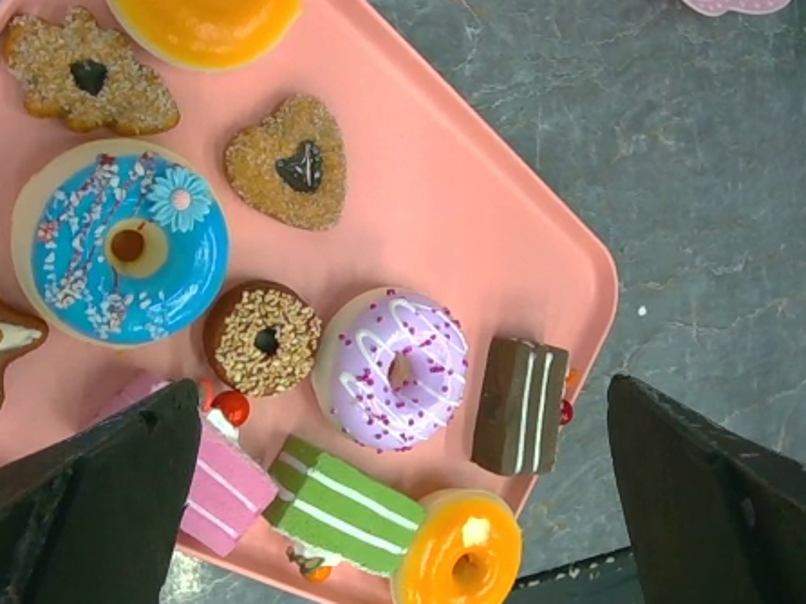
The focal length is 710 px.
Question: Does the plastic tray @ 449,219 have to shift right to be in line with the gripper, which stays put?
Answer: no

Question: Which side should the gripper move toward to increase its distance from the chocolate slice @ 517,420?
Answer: left

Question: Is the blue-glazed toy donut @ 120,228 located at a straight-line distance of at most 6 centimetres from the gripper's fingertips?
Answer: no

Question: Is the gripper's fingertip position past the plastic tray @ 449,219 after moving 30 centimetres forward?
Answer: yes

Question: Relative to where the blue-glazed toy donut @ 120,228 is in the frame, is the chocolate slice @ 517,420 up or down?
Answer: down

